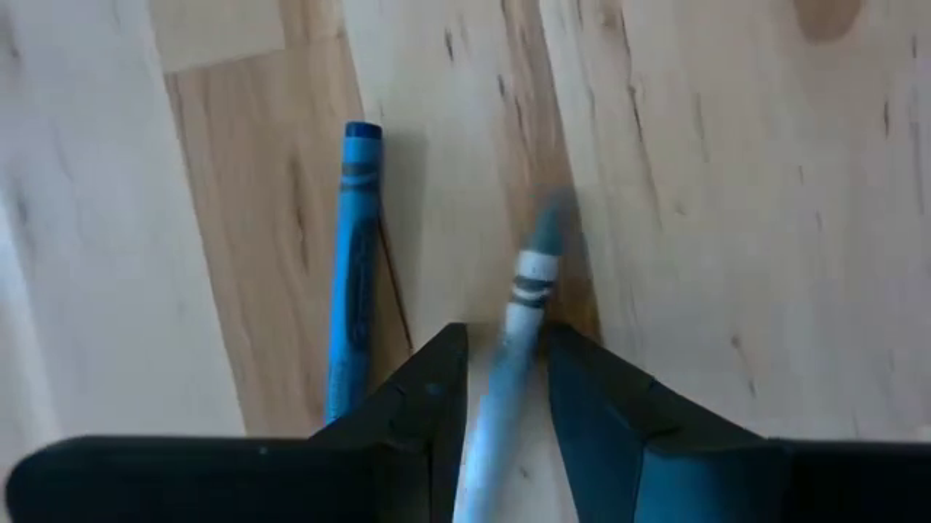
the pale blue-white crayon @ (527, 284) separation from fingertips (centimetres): 2
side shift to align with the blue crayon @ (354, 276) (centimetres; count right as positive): -3
